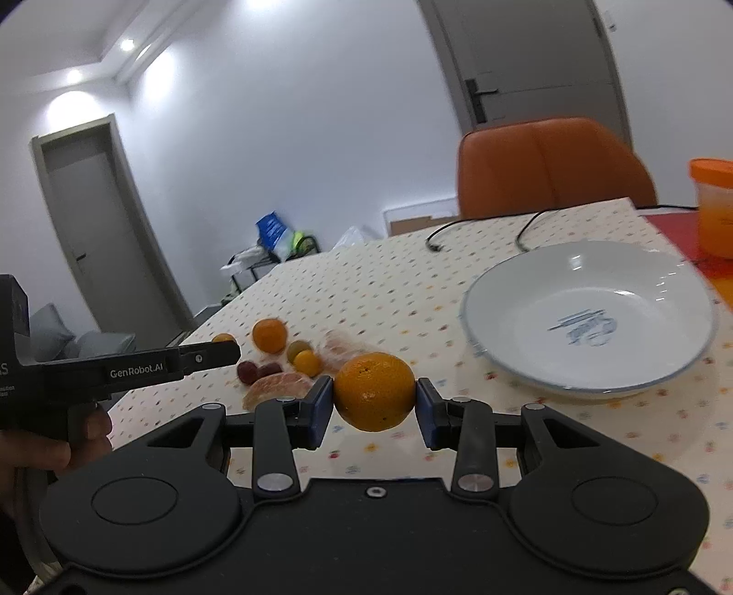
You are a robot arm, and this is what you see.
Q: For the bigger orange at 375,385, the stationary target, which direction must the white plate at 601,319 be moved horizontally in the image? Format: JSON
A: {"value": "left"}
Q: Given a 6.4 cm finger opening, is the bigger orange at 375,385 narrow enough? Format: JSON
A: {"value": true}
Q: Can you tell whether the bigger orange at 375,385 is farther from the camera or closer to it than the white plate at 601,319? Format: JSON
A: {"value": "closer"}
